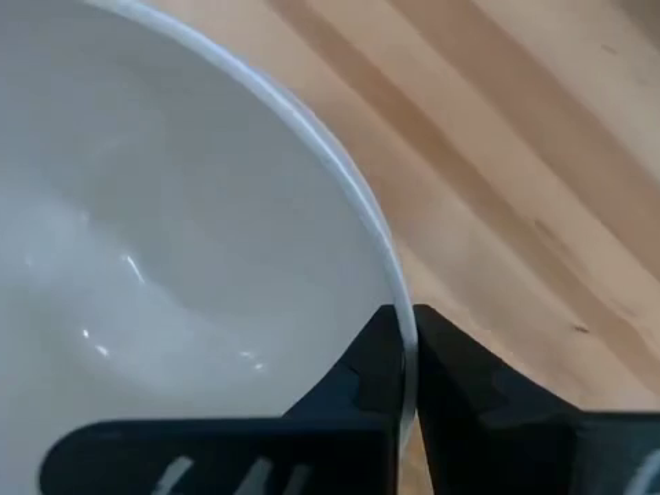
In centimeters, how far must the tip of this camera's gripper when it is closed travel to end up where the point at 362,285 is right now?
1.8

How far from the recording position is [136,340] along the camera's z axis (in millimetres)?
160

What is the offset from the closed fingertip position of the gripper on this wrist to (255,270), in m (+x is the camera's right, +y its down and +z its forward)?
(-0.044, -0.011, 0.039)

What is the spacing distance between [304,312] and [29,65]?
0.314 ft

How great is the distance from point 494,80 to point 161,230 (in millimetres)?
182

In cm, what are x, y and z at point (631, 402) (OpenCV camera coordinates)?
(18.4, 9.4, 25.5)

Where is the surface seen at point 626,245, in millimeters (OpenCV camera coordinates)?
(164, -1, 233)

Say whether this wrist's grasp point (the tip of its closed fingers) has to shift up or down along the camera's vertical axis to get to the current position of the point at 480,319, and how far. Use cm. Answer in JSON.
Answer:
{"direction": "down", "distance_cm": 2.6}

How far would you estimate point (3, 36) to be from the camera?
110 millimetres

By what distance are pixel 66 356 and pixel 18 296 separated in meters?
0.025

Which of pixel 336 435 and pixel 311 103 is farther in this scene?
pixel 311 103

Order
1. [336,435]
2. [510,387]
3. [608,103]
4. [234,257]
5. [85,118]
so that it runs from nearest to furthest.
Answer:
1. [336,435]
2. [510,387]
3. [85,118]
4. [234,257]
5. [608,103]

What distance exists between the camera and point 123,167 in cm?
14.1

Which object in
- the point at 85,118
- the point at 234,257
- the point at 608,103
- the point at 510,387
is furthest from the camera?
the point at 608,103

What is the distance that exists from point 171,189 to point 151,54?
4.4cm

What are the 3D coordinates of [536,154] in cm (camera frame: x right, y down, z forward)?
(11.3, -5.0, 23.4)

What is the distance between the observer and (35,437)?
14.6 cm

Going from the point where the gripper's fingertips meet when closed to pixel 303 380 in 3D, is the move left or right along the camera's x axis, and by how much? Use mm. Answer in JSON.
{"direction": "left", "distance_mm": 28}

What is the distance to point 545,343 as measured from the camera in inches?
10.22

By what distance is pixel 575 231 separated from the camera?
0.239 m

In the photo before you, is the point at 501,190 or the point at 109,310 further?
the point at 501,190

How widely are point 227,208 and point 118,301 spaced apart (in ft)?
0.177

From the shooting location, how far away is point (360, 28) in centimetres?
24.1

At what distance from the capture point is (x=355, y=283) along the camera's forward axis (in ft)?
0.397

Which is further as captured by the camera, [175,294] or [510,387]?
[175,294]

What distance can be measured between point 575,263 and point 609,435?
24.1cm

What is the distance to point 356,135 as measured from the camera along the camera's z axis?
257mm
